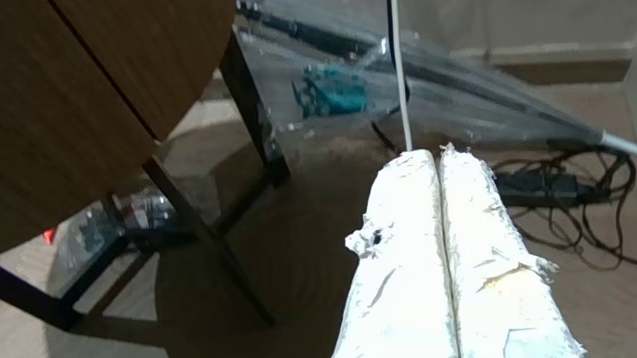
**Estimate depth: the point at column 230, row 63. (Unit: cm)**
63.0cm

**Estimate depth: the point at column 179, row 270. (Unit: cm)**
80.4cm

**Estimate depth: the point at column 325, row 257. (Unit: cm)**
78.1cm

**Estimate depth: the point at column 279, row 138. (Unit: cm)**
74.0cm

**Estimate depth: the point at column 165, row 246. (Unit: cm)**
82.4cm

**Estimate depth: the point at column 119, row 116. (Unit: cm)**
32.5cm

